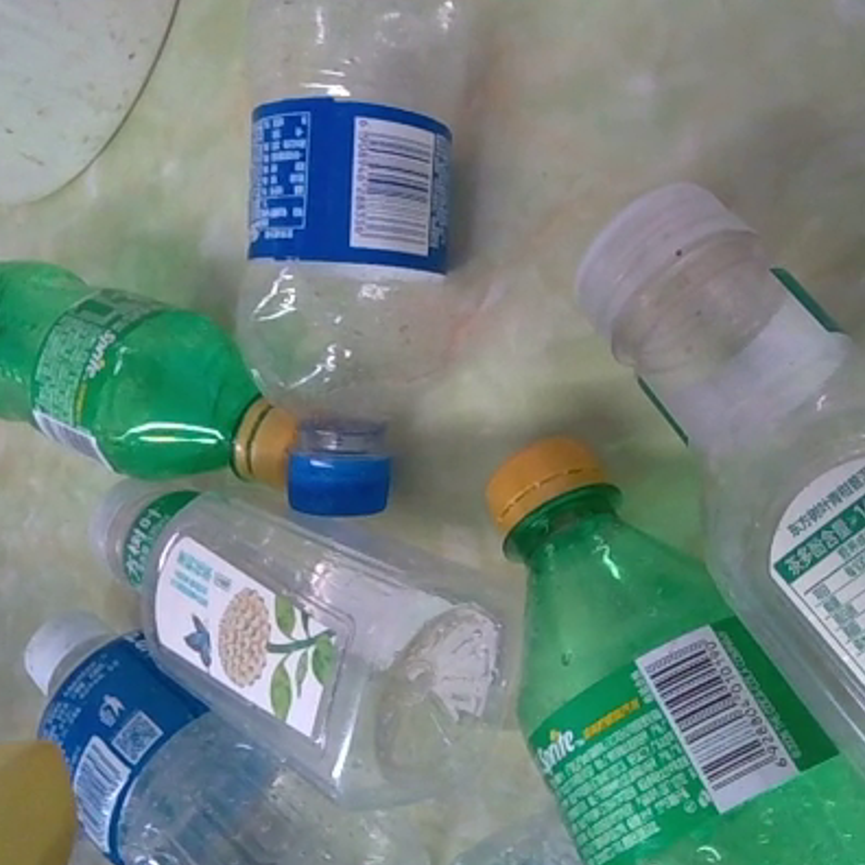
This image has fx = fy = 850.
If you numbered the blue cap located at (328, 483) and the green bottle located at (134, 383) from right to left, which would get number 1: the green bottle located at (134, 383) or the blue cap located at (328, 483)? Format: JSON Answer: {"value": "the blue cap"}
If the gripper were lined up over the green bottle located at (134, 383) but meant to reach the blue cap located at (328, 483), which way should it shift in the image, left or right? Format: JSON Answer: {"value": "right"}
